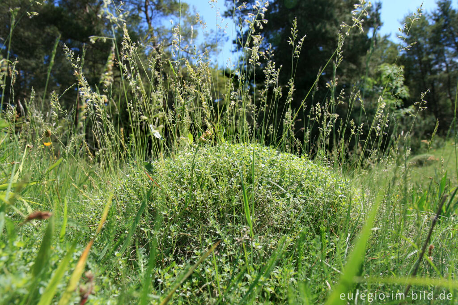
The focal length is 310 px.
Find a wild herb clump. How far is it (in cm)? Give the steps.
Position in the image: (233, 215)
Edges: (120, 231), (350, 206)
Size in the image = sqrt((350 - 120)^2 + (231 - 206)^2) = 231 px
Actual size: about 50.0 cm
Distance = focal length * actual size / size in the image = 310 * 50.0 / 231 = 67.1 cm
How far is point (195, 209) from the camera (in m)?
0.675
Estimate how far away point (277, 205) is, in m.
0.677
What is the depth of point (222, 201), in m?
0.668
